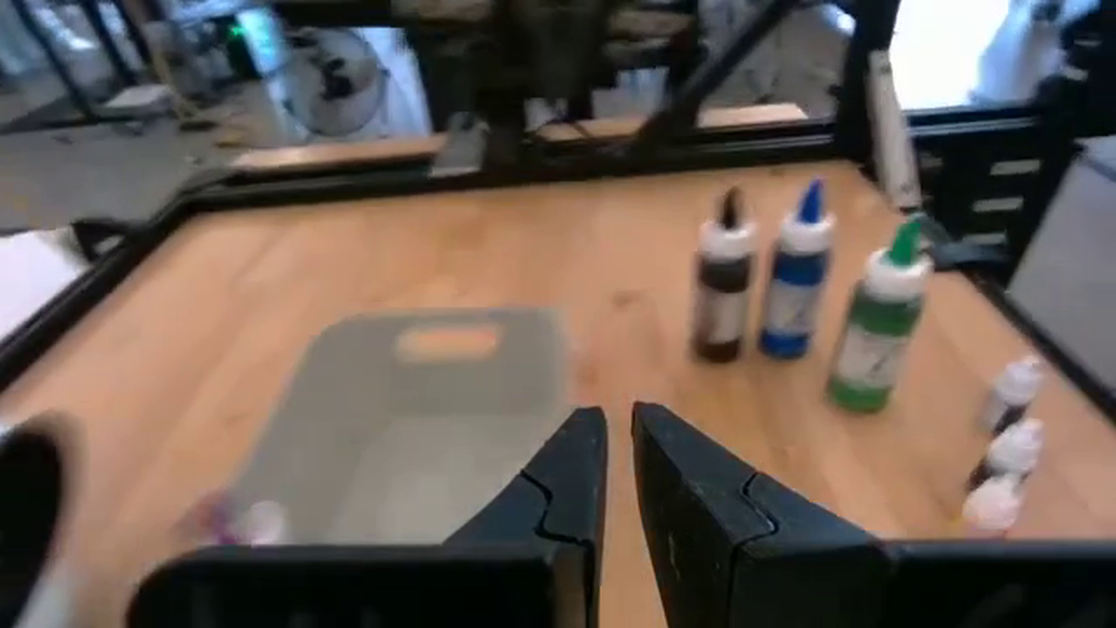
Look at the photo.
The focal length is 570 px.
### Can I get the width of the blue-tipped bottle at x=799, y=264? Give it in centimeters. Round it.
I'd estimate 3 centimeters.

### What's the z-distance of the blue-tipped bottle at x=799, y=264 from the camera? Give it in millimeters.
I'd estimate 324 millimeters.

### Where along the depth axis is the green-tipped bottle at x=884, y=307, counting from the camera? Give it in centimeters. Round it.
About 28 centimeters from the camera.

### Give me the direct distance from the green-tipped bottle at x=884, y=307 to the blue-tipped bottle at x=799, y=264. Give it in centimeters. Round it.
They're about 5 centimeters apart.

